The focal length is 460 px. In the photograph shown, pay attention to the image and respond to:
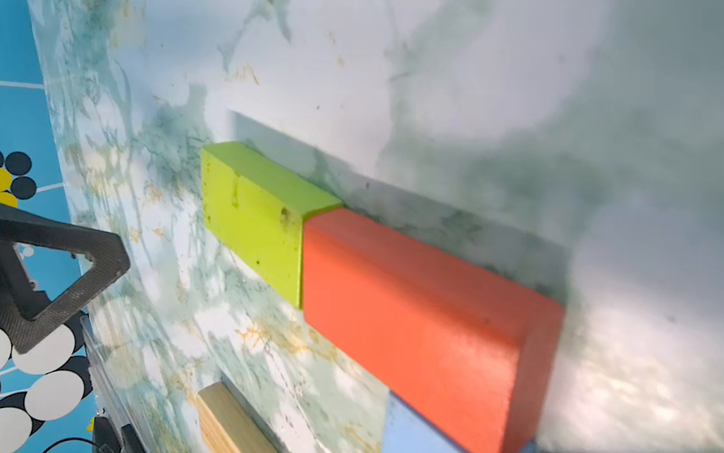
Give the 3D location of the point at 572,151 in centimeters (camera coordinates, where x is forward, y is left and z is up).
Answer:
(8.2, -3.3, 1.1)

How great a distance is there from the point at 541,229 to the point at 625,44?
29 millimetres

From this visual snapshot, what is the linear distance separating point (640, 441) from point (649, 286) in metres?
0.025

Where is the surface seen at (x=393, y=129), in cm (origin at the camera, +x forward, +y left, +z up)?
(10.7, -0.6, 2.1)

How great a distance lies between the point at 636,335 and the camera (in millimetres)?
81

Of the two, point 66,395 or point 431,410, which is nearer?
point 431,410

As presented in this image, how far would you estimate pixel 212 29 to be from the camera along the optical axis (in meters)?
0.156

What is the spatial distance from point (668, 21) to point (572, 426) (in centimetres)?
6.4

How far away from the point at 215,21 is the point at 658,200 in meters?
0.137

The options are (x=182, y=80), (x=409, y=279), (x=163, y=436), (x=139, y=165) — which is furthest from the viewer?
(x=163, y=436)

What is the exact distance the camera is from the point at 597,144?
0.260 feet

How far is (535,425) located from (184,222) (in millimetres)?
168

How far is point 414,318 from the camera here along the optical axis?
0.092 meters

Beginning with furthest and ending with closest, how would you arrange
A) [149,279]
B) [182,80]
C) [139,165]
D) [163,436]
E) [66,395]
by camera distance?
[66,395]
[163,436]
[149,279]
[139,165]
[182,80]

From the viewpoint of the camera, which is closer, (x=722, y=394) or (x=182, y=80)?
(x=722, y=394)

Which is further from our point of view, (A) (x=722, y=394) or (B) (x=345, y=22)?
(B) (x=345, y=22)

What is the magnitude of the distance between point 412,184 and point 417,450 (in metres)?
0.054

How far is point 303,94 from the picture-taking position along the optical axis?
0.417ft

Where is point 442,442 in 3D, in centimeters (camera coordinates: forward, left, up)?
(9.4, -1.5, -4.0)

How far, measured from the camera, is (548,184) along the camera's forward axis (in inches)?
3.37

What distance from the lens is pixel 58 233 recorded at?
0.173 m

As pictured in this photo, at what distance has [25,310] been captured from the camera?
0.608 feet

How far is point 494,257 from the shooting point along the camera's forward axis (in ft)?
0.314
